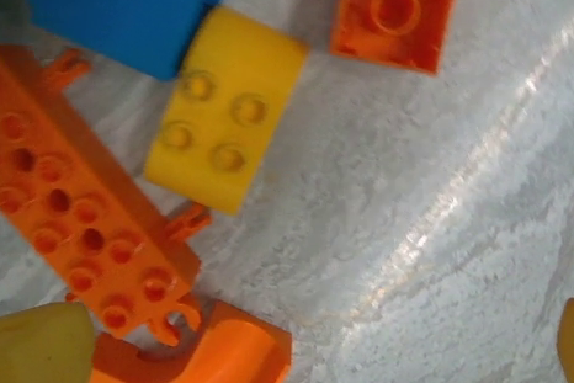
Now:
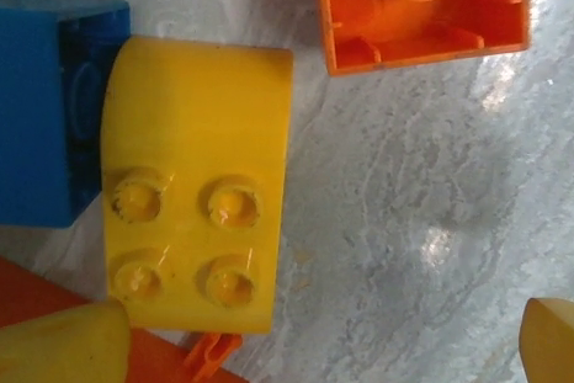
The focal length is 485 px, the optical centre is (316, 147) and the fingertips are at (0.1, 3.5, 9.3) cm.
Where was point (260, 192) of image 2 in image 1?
[270, 108]
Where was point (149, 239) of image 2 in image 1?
[195, 115]
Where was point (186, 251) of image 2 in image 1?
[213, 130]
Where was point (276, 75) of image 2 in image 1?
[298, 51]
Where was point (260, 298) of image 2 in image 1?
[244, 174]
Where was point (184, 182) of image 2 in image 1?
[229, 88]
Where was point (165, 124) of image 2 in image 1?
[229, 53]
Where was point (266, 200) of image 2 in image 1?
[271, 115]
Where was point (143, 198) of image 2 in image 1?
[202, 89]
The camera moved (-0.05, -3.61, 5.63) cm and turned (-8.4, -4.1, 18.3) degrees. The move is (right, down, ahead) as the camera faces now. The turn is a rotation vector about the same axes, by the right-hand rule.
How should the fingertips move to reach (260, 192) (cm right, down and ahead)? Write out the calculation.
In image 1: (270, 108)
Lens distortion: small
Corrected for the turn = (270, 108) rotated by (8.4, 4.1, -18.3) degrees = (282, 48)
Shift in y = 48 − 192 = -144 px
Pixels from centre = 48 − 147 = -99 px
Depth = (focal length × move down − pixels from centre × move ahead) / shift = (485 × (-3.61) − (-99) × 5.63) / (-144) = (-1750.85 − (-557.37)) / (-144) = -1193.48 / (-144) = 8.3 cm
Right of the camera = (x − centre x) × depth / focal length = (260 − 316) × 8.3 / 485 = -1.0 cm
Down from the camera = (y − centre y) × depth / focal length = (192 − 147) × 8.3 / 485 = 0.8 cm
Offset = (right, down, depth) − fingertips = (-1.0, 0.8, 8.3) − (0.1, 3.5, 9.3) = (-1.1, -2.7, -1.0) cm
If I closed now, would that point be between the fingertips? no
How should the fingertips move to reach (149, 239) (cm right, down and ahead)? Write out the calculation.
In image 1: (195, 115)
Lens distortion: small
Corrected for the turn = (195, 115) rotated by (8.4, 4.1, -18.3) degrees = (214, 79)
Shift in y = 79 − 239 = -160 px
Pixels from centre = 79 − 147 = -68 px
Depth = (focal length × move down − pixels from centre × move ahead) / shift = (485 × (-3.61) − (-68) × 5.63) / (-160) = (-1750.85 − (-382.84)) / (-160) = -1368.01 / (-160) = 8.6 cm
Right of the camera = (x − centre x) × depth / focal length = (149 − 316) × 8.6 / 485 = -3.0 cm
Down from the camera = (y − centre y) × depth / focal length = (239 − 147) × 8.6 / 485 = 1.6 cm
Offset = (right, down, depth) − fingertips = (-3.0, 1.6, 8.6) − (0.1, 3.5, 9.3) = (-3.1, -1.9, -0.7) cm
If I closed now, would that point be between the fingertips? no
